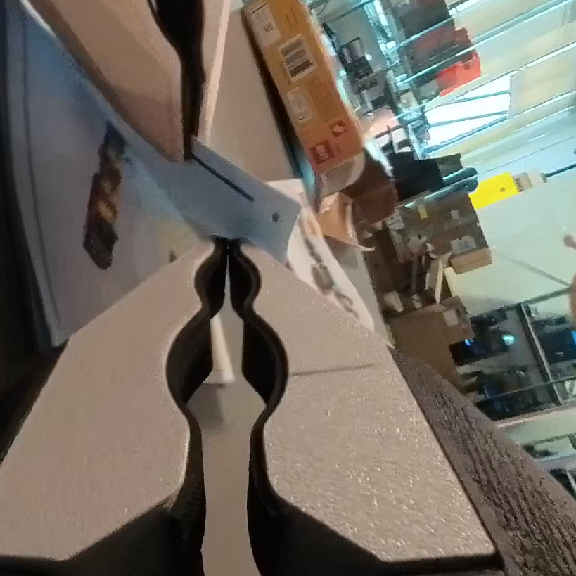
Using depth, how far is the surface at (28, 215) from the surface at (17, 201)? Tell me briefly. Just about 0.005 meters.
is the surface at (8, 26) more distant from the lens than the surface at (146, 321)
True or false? True.
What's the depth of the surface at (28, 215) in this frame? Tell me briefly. It's roughly 0.145 meters from the lens.
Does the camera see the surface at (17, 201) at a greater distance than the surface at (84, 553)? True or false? True.
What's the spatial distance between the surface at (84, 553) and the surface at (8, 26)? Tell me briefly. About 0.156 meters, straight-line.
